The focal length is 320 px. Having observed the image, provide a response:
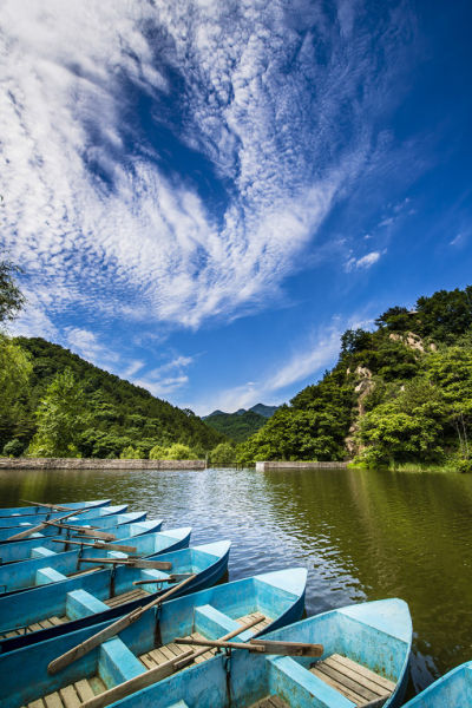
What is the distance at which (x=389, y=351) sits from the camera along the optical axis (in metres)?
60.3

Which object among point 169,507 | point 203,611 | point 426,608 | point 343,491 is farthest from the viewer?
point 343,491

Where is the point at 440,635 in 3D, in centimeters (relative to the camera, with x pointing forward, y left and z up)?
(636, -404, -555)

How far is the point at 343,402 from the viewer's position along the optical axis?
61938 millimetres

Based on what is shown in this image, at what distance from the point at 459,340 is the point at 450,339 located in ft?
17.3

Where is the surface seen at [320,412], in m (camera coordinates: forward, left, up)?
(59.91, -15.68, -10.85)

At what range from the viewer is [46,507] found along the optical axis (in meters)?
14.6

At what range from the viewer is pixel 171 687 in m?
3.29

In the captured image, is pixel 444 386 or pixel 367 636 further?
pixel 444 386

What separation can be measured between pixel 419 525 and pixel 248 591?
11324 millimetres

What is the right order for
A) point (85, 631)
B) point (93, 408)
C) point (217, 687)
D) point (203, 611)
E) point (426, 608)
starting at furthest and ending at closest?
point (93, 408)
point (426, 608)
point (203, 611)
point (85, 631)
point (217, 687)

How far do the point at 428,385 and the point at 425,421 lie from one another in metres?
8.43

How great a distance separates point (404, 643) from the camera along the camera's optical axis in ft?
14.8

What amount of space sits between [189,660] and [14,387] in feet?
89.8

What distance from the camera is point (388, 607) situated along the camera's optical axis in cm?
540

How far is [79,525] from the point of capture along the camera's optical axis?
11375 mm

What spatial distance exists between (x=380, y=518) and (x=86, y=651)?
1545 centimetres

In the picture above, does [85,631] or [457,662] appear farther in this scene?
[457,662]

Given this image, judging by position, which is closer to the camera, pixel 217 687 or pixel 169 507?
pixel 217 687

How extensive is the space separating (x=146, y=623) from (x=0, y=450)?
60.2 m

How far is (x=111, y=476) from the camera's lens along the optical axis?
125 ft

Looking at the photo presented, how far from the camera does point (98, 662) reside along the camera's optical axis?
13.5 feet

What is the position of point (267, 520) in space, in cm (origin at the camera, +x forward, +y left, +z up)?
(1589, -154, -823)
